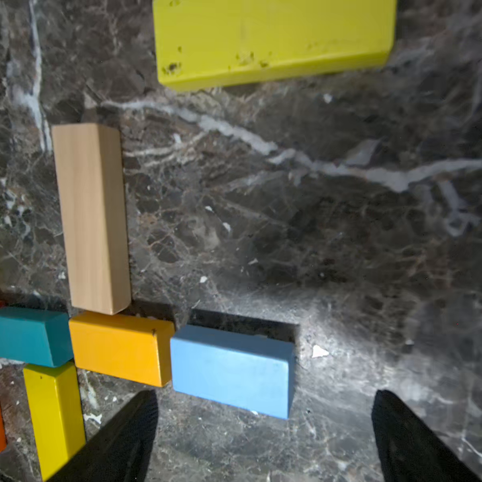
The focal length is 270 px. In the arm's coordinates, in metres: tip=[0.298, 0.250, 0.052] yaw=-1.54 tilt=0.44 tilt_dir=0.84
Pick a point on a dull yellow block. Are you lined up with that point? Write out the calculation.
Dull yellow block: at (120, 345)
Where the gripper would land: (282, 363)
Error right in the image ≈ -0.089 m
Error up in the image ≈ -0.006 m (measured in the arm's xy plane; from this camera angle, the point appears above the landing spot)
Image right, in the arm's axes = (cos(yaw), sin(yaw)) = (cos(-1.54), sin(-1.54)) = (0.031, -1.000)
Image up, in the arm's axes = (-sin(yaw), cos(yaw)) = (1.000, 0.031)
Move = error right · image right + error up · image up = -0.089 · (0.031, -1.000) + (-0.006) · (1.000, 0.031) = (-0.009, 0.089) m
Target = tip + move = (0.298, 0.250) + (-0.009, 0.089) = (0.289, 0.339) m
Length of the move = √((-0.009)² + 0.089²) = 0.089 m
Lined up (within 0.02 m)? 0.089 ≥ 0.02, so no
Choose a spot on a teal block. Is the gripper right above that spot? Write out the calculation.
Teal block: at (29, 335)
Where the gripper would land: (282, 363)
Error right in the image ≈ -0.159 m
Error up in the image ≈ -0.012 m (measured in the arm's xy plane; from this camera angle, the point appears above the landing spot)
Image right, in the arm's axes = (cos(yaw), sin(yaw)) = (cos(-1.54), sin(-1.54)) = (0.031, -1.000)
Image up, in the arm's axes = (-sin(yaw), cos(yaw)) = (1.000, 0.031)
Move = error right · image right + error up · image up = -0.159 · (0.031, -1.000) + (-0.012) · (1.000, 0.031) = (-0.017, 0.159) m
Target = tip + move = (0.298, 0.250) + (-0.017, 0.159) = (0.281, 0.409) m
Length of the move = √((-0.017)² + 0.159²) = 0.160 m
Lined up (within 0.02 m)? 0.160 ≥ 0.02, so no
